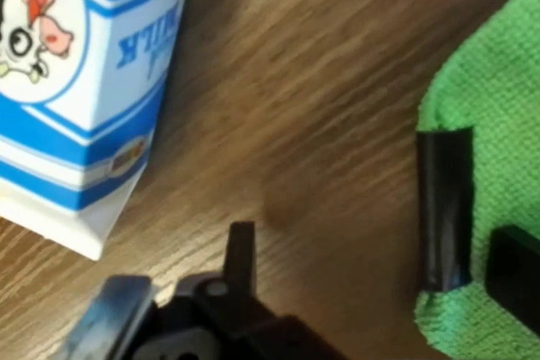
The black strip width?
(A) 3.0 cm
(B) 1.4 cm
(B)
Work out how far the black strip is from the camera's viewpoint.
(A) 9.6 cm
(B) 6.4 cm
(C) 14.6 cm
(C)
